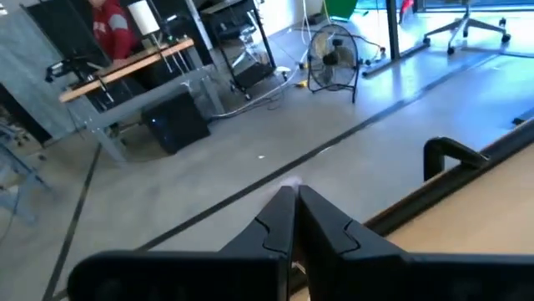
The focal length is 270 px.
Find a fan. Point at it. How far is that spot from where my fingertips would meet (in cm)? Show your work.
Where the fingertips would meet: at (294, 200), depth ≈ 11.0 cm
Fan: at (332, 51), depth ≈ 239.3 cm
Ahead = object depth - fingertip depth = 239.3 - 11.0 = 228.3 cm
Right of the fingertips ≈ 54.9 cm
Down from the fingertips ≈ -92.0 cm
Straight-line distance = √(ahead² + right² + down²) = √(228.3² + 54.9² + (-92.0)²) = 252.2 cm
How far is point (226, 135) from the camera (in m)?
2.577
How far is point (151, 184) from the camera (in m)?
2.290
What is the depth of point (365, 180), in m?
1.514
